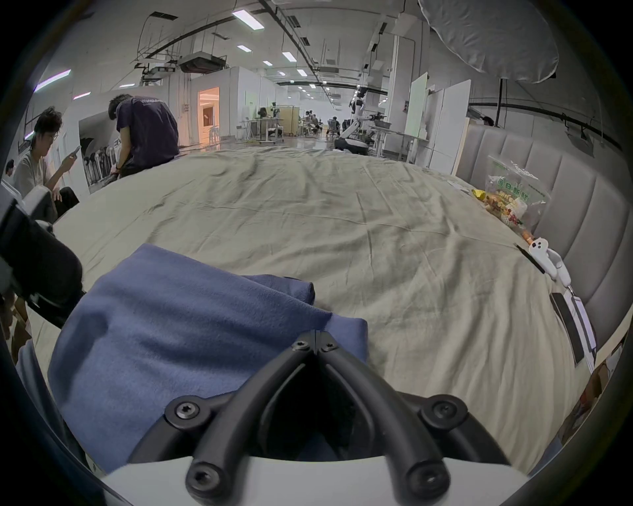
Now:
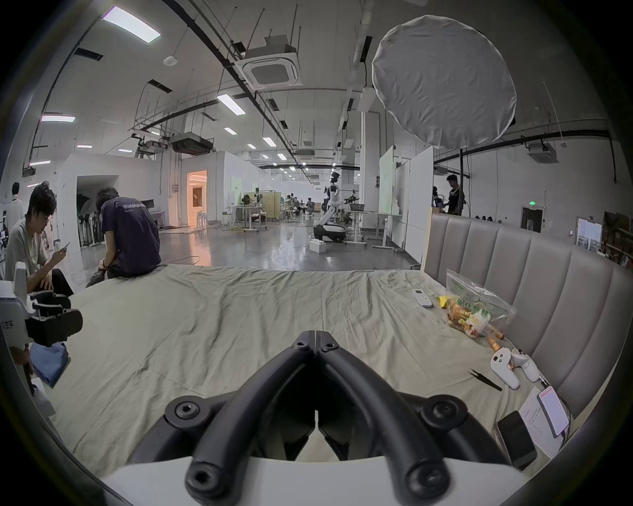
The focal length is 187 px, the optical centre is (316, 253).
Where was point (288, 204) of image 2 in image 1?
[306, 120]
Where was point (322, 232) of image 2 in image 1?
[344, 144]
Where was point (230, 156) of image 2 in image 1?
[245, 72]
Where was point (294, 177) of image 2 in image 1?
[313, 96]
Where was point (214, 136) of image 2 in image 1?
[227, 54]
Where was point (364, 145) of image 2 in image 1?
[395, 68]
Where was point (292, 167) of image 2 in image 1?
[312, 84]
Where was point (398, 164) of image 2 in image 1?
[430, 91]
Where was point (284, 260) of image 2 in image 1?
hidden
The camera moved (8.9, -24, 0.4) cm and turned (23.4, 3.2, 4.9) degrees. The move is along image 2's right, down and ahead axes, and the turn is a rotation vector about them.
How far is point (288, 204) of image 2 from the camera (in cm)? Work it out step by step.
Same point in image 1: (306, 120)
Lens distortion: too large to triangulate
Estimated depth: about 676.4 cm
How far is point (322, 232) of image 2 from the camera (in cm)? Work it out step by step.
Same point in image 1: (344, 144)
Lens distortion: too large to triangulate
Estimated depth: about 400.0 cm
